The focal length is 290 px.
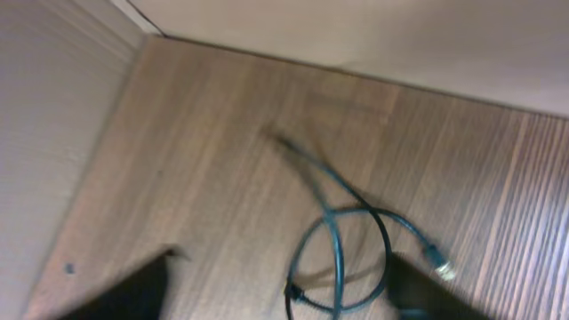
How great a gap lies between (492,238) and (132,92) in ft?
1.593

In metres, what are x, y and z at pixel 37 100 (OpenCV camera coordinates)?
(-0.300, -0.072, 0.351)

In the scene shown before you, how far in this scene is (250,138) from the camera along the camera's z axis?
1.177ft

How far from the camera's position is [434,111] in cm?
30.3

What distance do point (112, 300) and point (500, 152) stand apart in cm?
33.2

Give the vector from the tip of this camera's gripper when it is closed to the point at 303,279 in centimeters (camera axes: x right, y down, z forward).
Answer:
(2.4, 9.3, 21.1)

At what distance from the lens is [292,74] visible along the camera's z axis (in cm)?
36.0

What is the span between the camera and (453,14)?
192mm

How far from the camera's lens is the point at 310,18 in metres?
0.251

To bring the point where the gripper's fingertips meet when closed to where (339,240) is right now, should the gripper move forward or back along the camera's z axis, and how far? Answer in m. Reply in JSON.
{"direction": "forward", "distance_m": 0.209}

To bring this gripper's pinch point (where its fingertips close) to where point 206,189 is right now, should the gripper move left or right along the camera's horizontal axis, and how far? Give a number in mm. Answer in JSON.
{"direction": "left", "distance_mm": 94}

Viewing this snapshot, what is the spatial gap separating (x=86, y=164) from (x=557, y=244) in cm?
56.7

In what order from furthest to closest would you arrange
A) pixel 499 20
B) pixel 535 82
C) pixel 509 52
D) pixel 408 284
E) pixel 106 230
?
pixel 106 230 > pixel 535 82 > pixel 509 52 > pixel 499 20 > pixel 408 284

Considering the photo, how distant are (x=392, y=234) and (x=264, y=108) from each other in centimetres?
20.6

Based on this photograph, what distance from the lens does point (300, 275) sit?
1.009 feet

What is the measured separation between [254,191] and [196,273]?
12.0 cm

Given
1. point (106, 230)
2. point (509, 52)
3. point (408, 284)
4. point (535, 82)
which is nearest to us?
point (408, 284)

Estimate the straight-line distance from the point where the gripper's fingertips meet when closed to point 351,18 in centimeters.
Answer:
21.0

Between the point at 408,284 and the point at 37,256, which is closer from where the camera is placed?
the point at 408,284

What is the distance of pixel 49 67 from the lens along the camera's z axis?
0.351 meters

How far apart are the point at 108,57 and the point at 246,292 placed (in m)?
0.372

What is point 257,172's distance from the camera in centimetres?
34.7

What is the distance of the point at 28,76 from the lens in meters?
0.335

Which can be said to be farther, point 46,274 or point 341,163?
point 46,274

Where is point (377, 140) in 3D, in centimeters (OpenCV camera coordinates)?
(10.4, -2.1, 31.4)

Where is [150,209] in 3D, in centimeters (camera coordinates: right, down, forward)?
(-17.3, 6.6, 38.0)
